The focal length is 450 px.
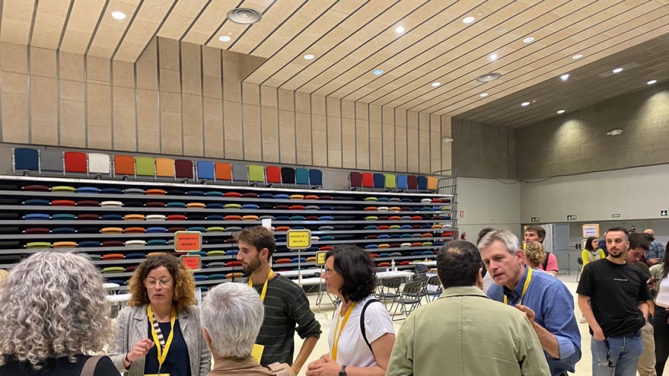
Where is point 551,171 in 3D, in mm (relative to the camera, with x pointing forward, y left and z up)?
(17672, -8516, 656)

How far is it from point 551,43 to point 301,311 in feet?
29.8

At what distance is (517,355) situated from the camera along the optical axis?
160cm

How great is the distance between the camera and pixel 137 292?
243 centimetres

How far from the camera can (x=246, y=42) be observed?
9.10 m

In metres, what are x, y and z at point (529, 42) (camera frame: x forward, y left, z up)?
(9.27, -4.01, 3.00)

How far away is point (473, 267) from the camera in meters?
1.75

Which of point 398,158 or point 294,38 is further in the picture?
point 398,158

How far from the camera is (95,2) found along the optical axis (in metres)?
7.24

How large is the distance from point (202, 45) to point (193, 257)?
6564mm

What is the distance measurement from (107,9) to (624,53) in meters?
12.1

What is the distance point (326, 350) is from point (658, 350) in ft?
12.3

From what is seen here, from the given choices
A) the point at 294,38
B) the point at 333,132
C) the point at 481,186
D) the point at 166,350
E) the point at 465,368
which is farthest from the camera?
the point at 481,186

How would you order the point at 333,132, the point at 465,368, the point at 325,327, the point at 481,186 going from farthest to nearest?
1. the point at 481,186
2. the point at 333,132
3. the point at 325,327
4. the point at 465,368

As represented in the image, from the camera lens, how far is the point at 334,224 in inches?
480

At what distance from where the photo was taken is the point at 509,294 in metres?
2.32

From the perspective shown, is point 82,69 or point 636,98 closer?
point 82,69

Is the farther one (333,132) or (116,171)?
(333,132)

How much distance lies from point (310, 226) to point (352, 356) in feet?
31.4

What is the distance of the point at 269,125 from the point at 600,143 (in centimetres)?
1204

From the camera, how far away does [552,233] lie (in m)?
15.9

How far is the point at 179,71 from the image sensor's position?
34.6ft

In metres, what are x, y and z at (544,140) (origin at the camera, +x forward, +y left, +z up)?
(18.06, -8.41, 1.92)
